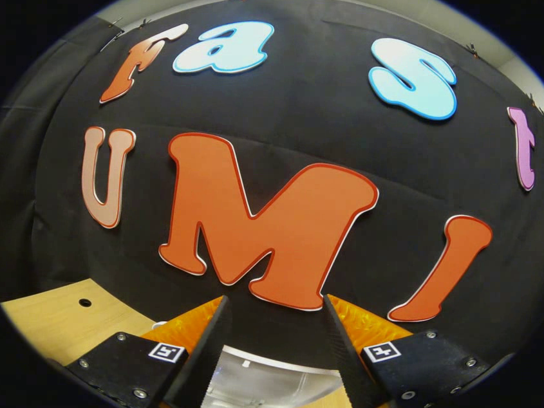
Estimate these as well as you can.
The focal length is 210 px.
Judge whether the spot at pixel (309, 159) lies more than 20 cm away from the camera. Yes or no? Yes.
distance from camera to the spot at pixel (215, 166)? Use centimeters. Approx. 30.2 cm.
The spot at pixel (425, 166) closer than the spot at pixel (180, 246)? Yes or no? Yes.
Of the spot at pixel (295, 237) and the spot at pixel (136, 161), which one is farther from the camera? The spot at pixel (136, 161).
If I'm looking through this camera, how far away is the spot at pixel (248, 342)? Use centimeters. Approx. 38.8 cm.
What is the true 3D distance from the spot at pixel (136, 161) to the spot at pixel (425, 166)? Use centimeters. Approx. 51.5 cm.
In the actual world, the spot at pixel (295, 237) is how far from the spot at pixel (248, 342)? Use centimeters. Approx. 34.8 cm.
